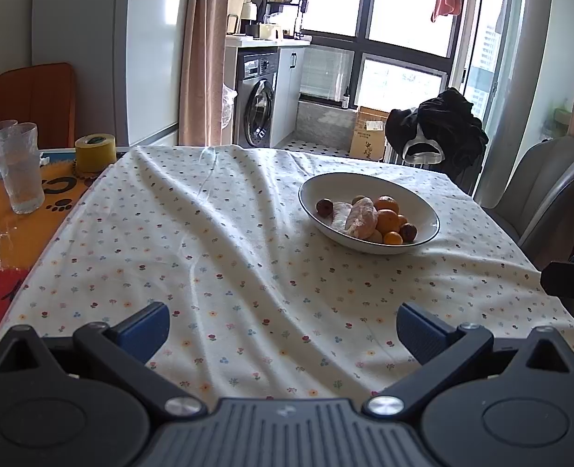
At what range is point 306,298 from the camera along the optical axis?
0.367 metres

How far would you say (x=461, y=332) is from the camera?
0.091 m

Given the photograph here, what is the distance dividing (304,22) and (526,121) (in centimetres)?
224.7

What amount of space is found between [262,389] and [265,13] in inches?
123.00

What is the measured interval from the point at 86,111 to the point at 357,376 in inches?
47.30

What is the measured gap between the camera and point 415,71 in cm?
265.9

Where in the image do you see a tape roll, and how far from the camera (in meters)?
(95,152), 0.548 meters

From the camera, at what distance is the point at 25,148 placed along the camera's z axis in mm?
386

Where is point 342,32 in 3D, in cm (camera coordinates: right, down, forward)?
(49.2, -176.8, 265.8)

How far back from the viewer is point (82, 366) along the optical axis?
7.9 cm

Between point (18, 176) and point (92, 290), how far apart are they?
0.245 m

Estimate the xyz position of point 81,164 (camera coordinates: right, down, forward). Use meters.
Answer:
(-0.381, -0.125, 0.552)

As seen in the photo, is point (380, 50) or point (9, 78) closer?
point (9, 78)

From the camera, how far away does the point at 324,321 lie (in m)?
0.342

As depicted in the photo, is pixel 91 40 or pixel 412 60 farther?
pixel 412 60

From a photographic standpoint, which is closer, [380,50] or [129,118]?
[129,118]

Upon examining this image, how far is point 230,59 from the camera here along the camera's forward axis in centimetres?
163.1

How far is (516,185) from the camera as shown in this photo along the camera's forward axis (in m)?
1.231
